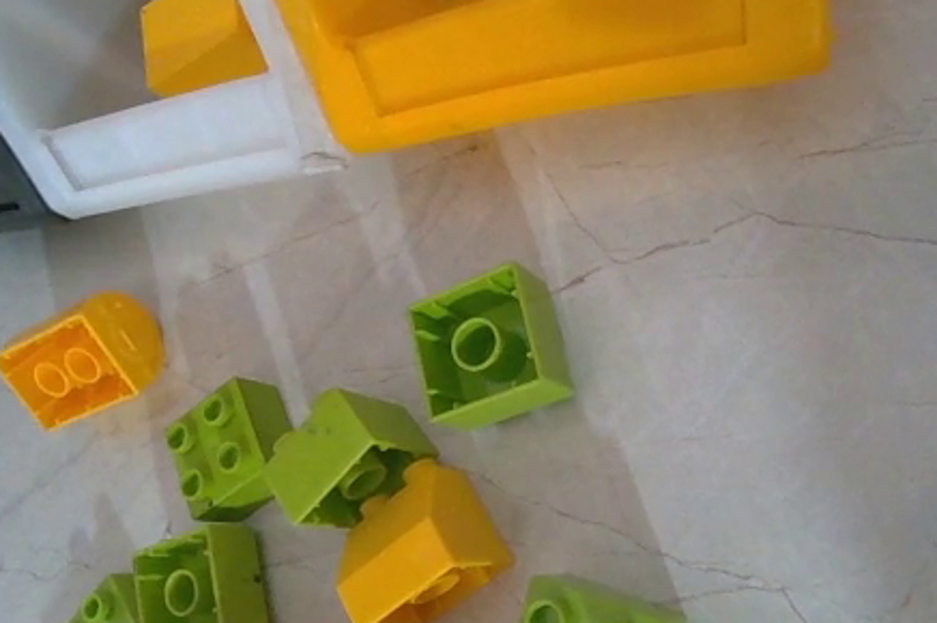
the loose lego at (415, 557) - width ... 4 centimeters
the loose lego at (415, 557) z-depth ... 19 centimeters
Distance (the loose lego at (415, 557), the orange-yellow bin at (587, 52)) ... 12 centimeters
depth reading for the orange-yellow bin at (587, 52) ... 18 centimeters
